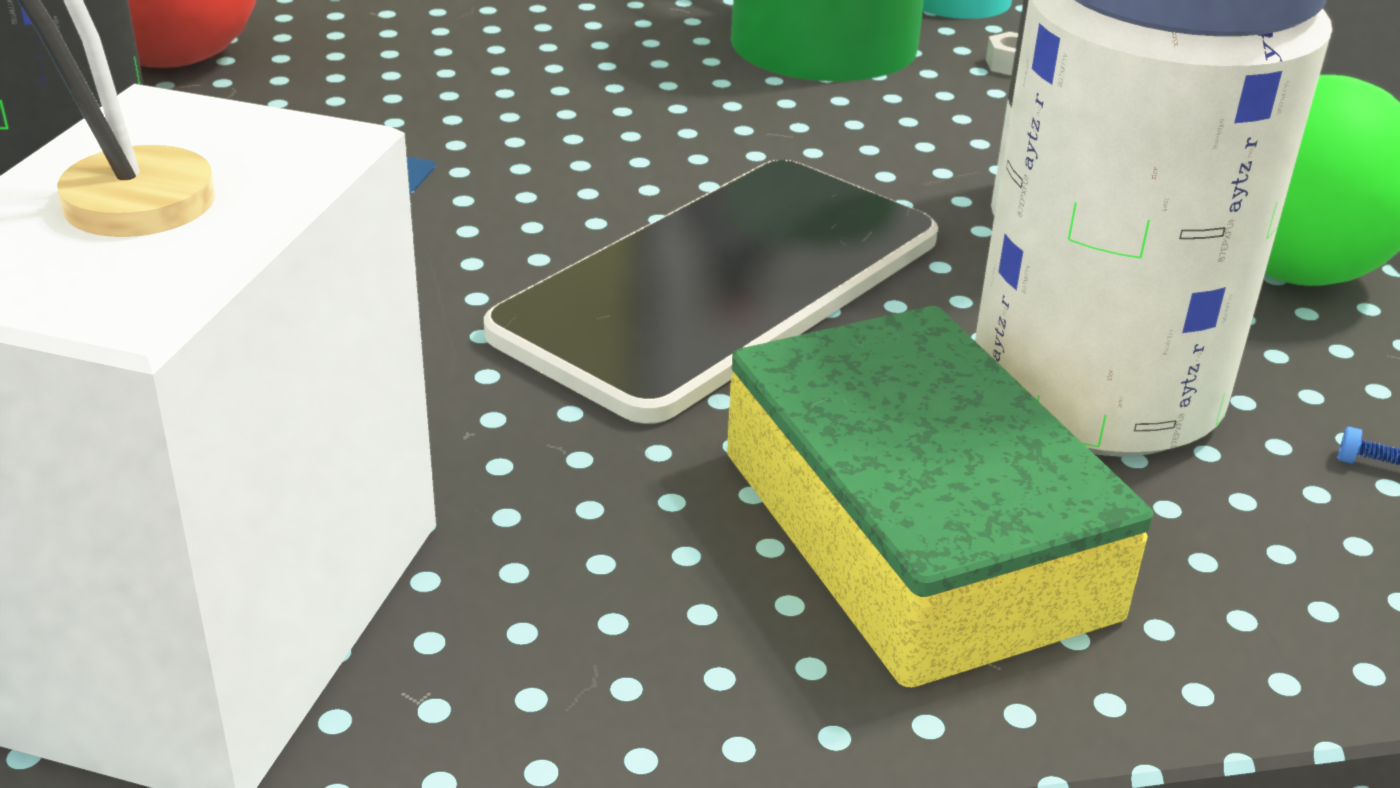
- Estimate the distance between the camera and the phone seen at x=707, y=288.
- Approximately 47.9 cm.
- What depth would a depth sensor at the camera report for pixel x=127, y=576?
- Approximately 28.8 cm.
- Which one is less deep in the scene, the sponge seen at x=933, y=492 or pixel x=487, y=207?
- The sponge seen at x=933, y=492.
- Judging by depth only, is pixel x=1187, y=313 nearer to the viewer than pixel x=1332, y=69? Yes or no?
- Yes.
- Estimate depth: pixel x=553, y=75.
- Approximately 62.3 cm.
